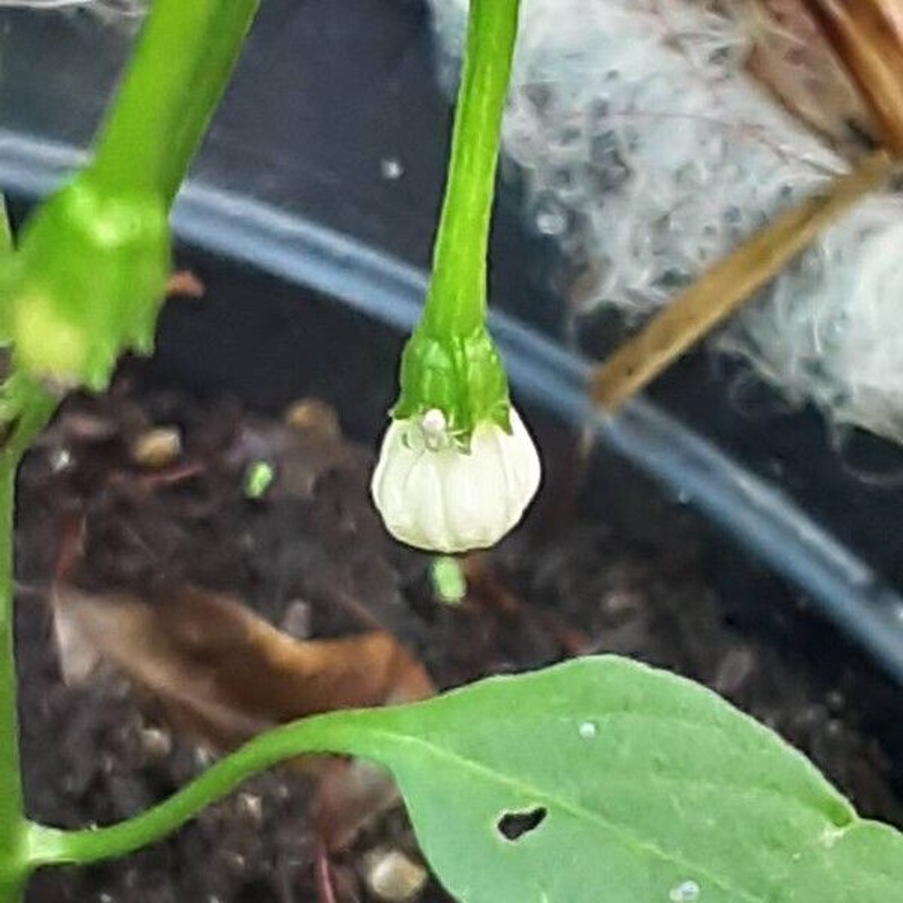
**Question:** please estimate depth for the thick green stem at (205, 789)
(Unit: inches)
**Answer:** Estimated at 7 inches.

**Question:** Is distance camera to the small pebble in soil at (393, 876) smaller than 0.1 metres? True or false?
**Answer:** false

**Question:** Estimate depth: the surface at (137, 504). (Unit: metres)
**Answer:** Roughly 0.23 metres from the viewpoint.

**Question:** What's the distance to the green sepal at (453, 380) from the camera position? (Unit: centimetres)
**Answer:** Roughly 15 centimetres.

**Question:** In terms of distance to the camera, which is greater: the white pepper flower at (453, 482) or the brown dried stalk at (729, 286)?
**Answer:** The brown dried stalk, it's more distant.

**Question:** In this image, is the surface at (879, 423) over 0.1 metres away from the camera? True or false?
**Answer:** true

